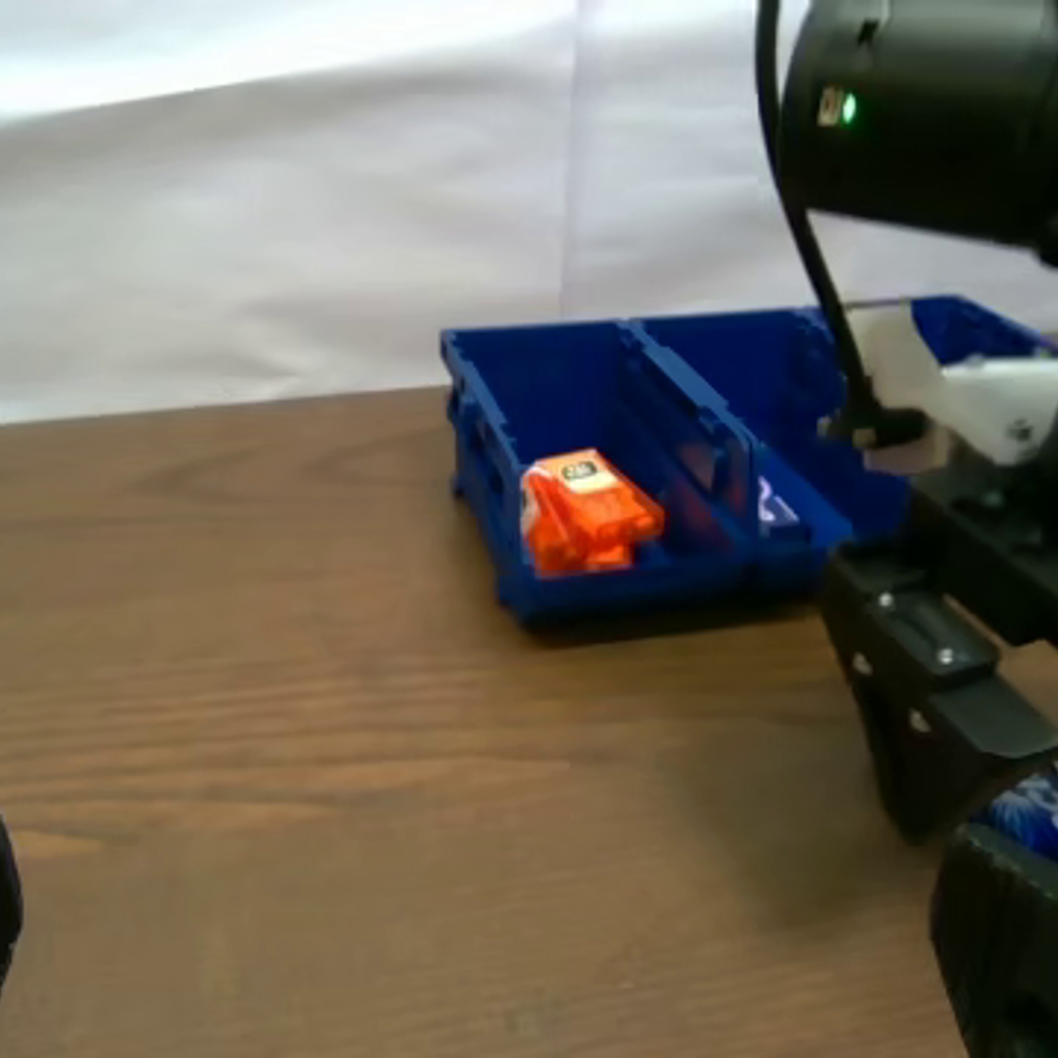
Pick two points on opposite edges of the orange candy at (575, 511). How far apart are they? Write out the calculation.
Actual size ≈ 5.7 cm
Edge pixels: (523, 516), (655, 504)
Size in pixels = √((655 − 523)² + (516 − 504)²) = 133 px
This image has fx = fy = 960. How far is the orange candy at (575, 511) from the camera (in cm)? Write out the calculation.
Distance from the camera = focal length × actual size / size in pixels = 960 × 5.7 / 133 = 41.1 cm
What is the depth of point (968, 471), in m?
0.240
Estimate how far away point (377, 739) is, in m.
0.352
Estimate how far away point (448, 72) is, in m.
0.520
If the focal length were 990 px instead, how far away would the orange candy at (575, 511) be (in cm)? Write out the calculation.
Distance from the camera = focal length × actual size / size in pixels = 990 × 5.7 / 133 = 42.4 cm
